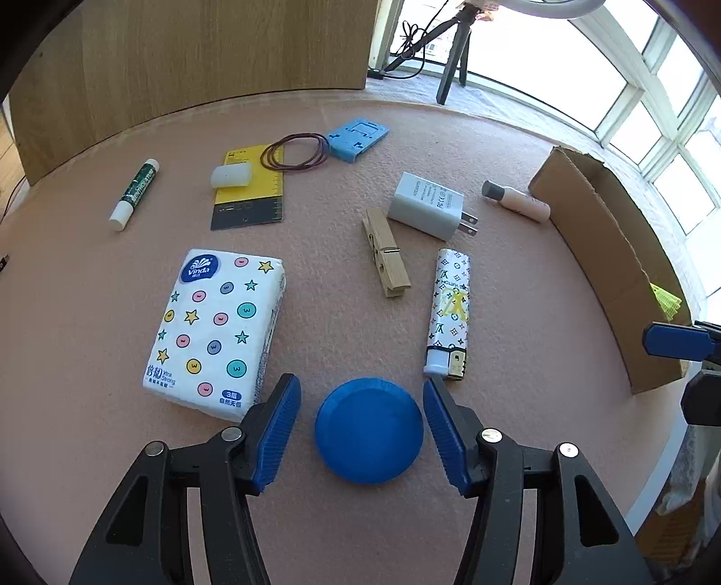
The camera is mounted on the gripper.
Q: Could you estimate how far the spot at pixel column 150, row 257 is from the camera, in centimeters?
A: 14.2cm.
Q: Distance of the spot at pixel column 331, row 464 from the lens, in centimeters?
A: Around 10.4cm.
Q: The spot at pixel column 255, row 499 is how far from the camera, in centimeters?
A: It's 10.0cm away.
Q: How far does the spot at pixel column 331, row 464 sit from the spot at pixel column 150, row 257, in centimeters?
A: Close to 16.5cm.
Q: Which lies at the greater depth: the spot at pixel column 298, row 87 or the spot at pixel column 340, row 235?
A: The spot at pixel column 298, row 87 is farther.
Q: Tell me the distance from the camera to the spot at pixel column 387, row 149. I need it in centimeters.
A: I'd estimate 22.3cm.
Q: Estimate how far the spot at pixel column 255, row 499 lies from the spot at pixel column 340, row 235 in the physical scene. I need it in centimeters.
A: Around 15.7cm, point to point.
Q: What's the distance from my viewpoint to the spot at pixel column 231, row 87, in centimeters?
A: The camera is 23.2cm from the spot at pixel column 231, row 87.
